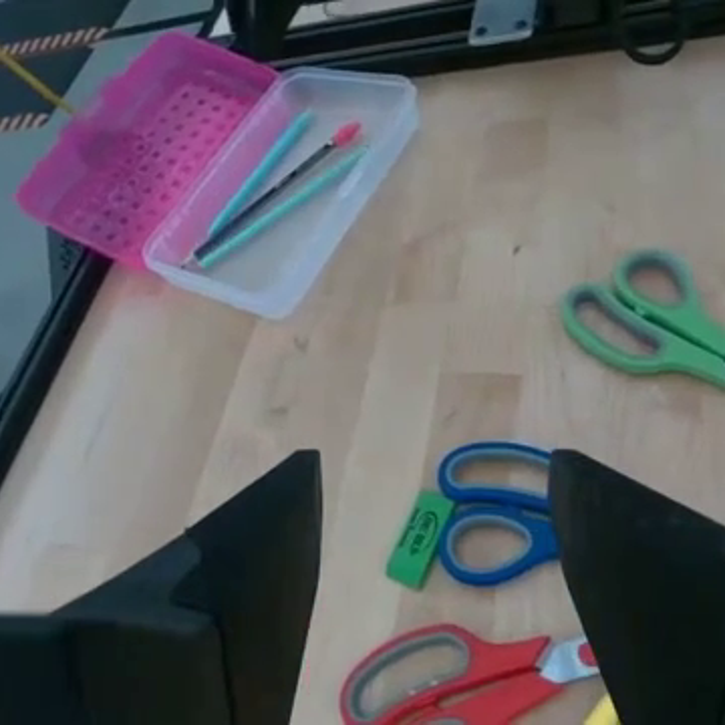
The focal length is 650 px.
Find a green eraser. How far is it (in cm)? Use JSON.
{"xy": [411, 556], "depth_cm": 33.1}
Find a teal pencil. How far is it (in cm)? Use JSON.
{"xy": [337, 172], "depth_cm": 50.2}
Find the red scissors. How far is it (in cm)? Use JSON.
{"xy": [524, 671], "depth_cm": 28.8}
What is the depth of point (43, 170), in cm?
52.4
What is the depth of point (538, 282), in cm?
40.0
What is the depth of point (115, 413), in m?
0.451
